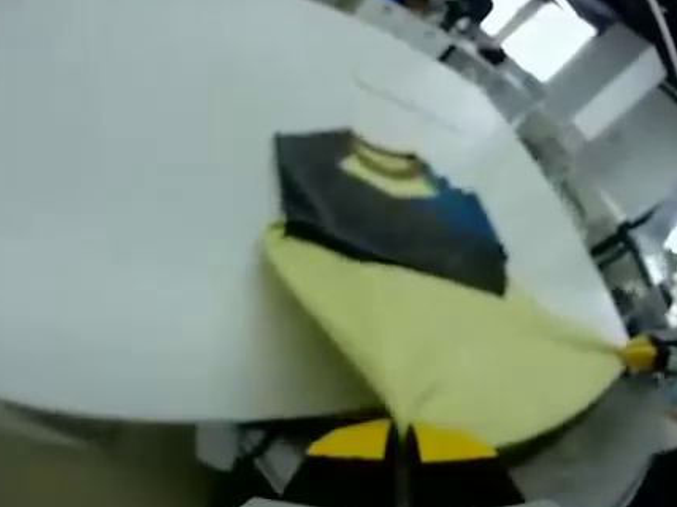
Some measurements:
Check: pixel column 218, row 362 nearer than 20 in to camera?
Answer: yes
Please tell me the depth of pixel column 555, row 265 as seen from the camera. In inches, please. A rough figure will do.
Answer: Roughly 24 in.
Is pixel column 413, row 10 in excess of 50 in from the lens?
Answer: yes
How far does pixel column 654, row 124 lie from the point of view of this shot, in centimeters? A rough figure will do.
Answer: I'd say 294 cm.
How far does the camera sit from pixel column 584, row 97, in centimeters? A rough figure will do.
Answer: It's roughly 307 cm from the lens.
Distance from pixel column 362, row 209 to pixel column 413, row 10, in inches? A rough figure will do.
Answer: Around 100 in, point to point.
